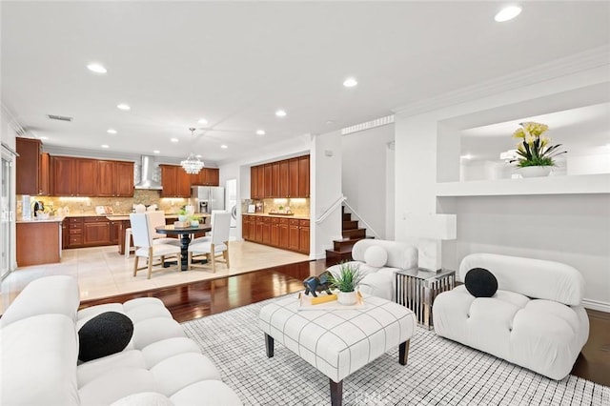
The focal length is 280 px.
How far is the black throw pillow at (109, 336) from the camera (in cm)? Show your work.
Endpoints: (78, 334), (133, 334)
Actual span ≈ 29.7 cm
Apparent span = 133 − 78 = 55 px
Distance = focal length × actual span / apparent span = 280 × 29.7 / 55 = 151.2 cm
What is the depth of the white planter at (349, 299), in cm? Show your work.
Endpoints: (336, 298), (358, 298)
Actual span ≈ 17.7 cm
Apparent span = 358 − 336 = 22 px
Distance = focal length × actual span / apparent span = 280 × 17.7 / 22 = 225.3 cm
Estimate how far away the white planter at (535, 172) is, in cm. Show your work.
Endpoints: (518, 172), (551, 170)
Actual span ≈ 38.5 cm
Apparent span = √((551 − 518)² + (172 − 170)²) = 33 px
Distance = focal length × actual span / apparent span = 280 × 38.5 / 33 = 326.7 cm
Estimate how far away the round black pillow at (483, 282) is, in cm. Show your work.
Endpoints: (463, 282), (498, 282)
Actual span ≈ 31.1 cm
Apparent span = 498 − 463 = 35 px
Distance = focal length × actual span / apparent span = 280 × 31.1 / 35 = 248.8 cm
